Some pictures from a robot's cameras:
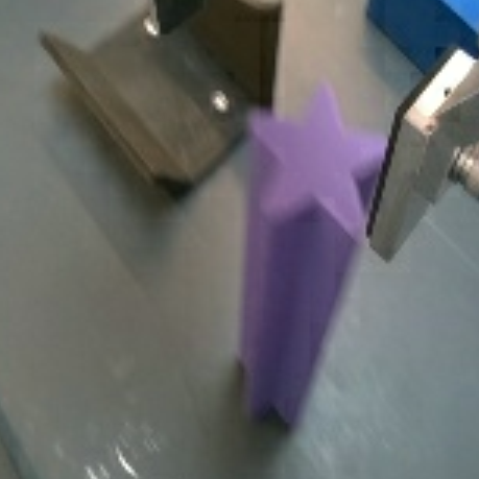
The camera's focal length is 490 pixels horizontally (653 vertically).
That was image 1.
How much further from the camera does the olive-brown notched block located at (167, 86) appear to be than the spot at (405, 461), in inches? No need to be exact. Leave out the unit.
3
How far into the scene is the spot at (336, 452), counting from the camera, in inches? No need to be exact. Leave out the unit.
10
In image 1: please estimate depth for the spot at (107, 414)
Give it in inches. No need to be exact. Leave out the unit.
10
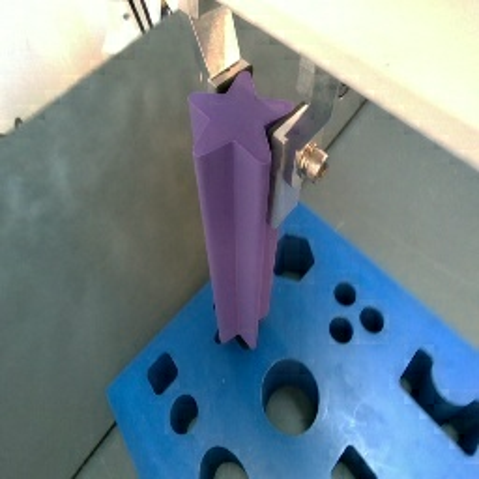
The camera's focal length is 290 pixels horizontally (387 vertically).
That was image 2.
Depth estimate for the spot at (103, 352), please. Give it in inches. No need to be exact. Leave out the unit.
11
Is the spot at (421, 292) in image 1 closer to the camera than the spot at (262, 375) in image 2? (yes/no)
no
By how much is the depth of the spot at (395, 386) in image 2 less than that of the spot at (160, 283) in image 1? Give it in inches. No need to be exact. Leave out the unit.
3
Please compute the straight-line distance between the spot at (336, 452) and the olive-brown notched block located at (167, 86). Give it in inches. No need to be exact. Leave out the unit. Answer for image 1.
8
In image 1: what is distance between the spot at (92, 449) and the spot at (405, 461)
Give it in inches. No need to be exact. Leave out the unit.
6
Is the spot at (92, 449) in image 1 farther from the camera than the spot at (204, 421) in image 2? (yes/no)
yes
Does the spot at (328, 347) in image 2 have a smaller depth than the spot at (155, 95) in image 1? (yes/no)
yes
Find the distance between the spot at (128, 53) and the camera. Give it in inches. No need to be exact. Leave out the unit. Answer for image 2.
11
